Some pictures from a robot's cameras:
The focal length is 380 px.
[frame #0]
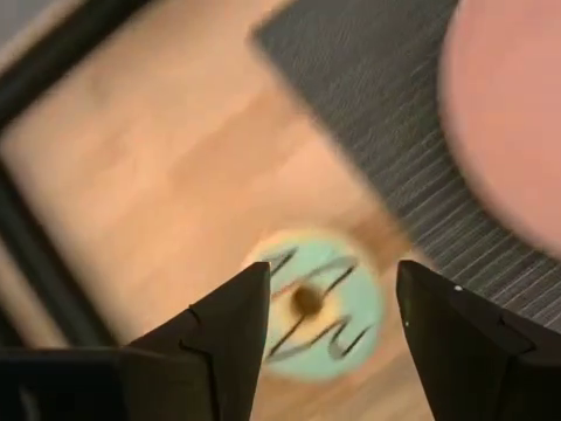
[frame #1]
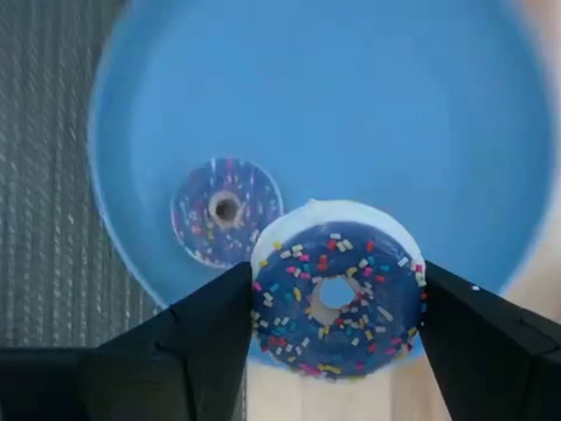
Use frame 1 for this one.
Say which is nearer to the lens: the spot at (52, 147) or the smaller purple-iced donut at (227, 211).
the smaller purple-iced donut at (227, 211)
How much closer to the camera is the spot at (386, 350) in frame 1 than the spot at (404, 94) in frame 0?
114 mm
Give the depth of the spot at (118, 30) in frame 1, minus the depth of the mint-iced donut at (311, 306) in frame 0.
-72 mm
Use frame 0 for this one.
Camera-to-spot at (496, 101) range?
191 mm
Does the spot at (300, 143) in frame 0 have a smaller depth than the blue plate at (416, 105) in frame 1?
no
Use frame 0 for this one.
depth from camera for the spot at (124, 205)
234 mm
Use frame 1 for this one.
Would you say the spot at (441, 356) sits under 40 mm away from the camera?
no
